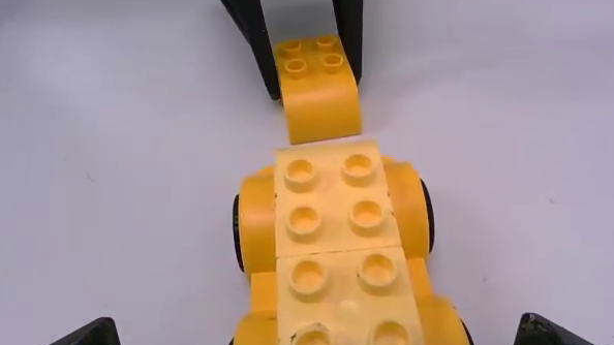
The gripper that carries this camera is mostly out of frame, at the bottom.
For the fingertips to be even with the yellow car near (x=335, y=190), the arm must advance 3 cm.
